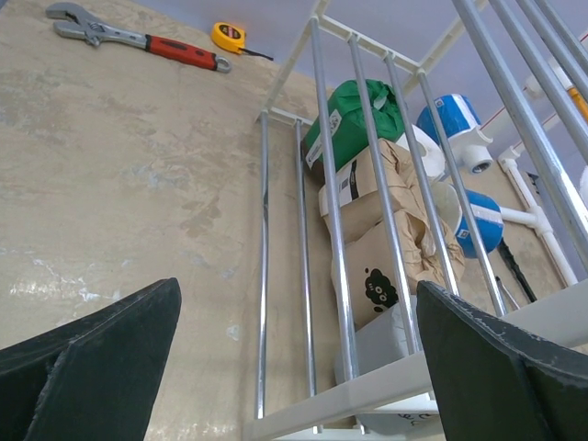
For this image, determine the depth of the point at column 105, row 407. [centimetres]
Maybe 10 centimetres.
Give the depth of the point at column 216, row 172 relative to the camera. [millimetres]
Depth: 538 millimetres.
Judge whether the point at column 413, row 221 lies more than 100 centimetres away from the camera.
No
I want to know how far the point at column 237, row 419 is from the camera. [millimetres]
About 385 millimetres.
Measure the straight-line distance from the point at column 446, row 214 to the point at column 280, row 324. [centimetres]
~30 centimetres
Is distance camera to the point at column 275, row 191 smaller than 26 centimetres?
No
